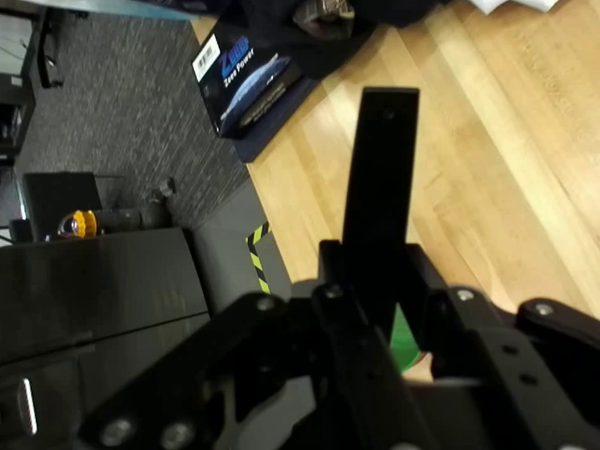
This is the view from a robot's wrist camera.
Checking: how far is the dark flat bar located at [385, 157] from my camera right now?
Around 15 centimeters.
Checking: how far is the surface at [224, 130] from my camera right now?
Around 59 centimeters.
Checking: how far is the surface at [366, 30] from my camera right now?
Around 45 centimeters.
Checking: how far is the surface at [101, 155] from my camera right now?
Around 389 centimeters.
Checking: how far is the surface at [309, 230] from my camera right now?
Around 57 centimeters.
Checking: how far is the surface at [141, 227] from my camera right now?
Around 295 centimeters.
